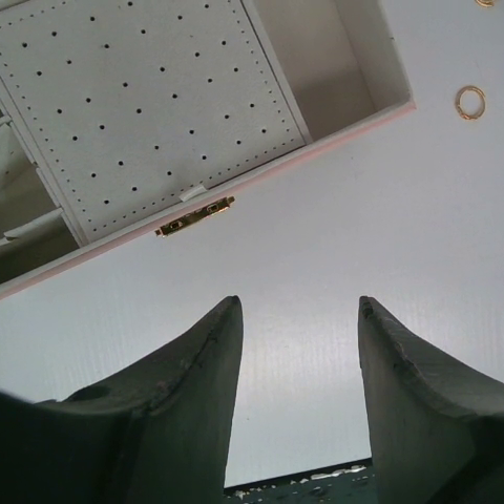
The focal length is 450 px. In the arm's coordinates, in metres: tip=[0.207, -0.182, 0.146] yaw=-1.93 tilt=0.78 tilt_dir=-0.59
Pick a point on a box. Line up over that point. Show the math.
Box: pixel (74, 123)
Going straight down, the gripper lands at: (253, 255)
Gap right in the image ≈ -0.081 m
Gap up in the image ≈ 0.067 m
Image right, in the arm's axes = (cos(yaw), sin(yaw)) = (cos(-1.93), sin(-1.93)) = (-0.352, -0.936)
Image up, in the arm's axes = (-sin(yaw), cos(yaw)) = (0.936, -0.352)
Move = gap right × image right + gap up × image up = -0.081 × (-0.352, -0.936) + 0.067 × (0.936, -0.352) = (0.091, 0.052) m
Goal = tip + move = (0.207, -0.182) + (0.091, 0.052) = (0.298, -0.130) m
Distance to move = √(0.091² + 0.052²) = 0.105 m
Lined up already (within 0.02 m)? 0.105 ≥ 0.02, so no
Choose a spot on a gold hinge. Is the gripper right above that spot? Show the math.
Gold hinge: pixel (213, 209)
Going straight down, the gripper lands at: (253, 255)
Gap right in the image ≈ -0.026 m
Gap up in the image ≈ 0.031 m
Image right, in the arm's axes = (cos(yaw), sin(yaw)) = (cos(-1.93), sin(-1.93)) = (-0.352, -0.936)
Image up, in the arm's axes = (-sin(yaw), cos(yaw)) = (0.936, -0.352)
Move = gap right × image right + gap up × image up = -0.026 × (-0.352, -0.936) + 0.031 × (0.936, -0.352) = (0.038, 0.013) m
Goal = tip + move = (0.207, -0.182) + (0.038, 0.013) = (0.245, -0.169) m
Distance to move = √(0.038² + 0.013²) = 0.040 m
Lined up (within 0.02 m)? 0.040 ≥ 0.02, so no
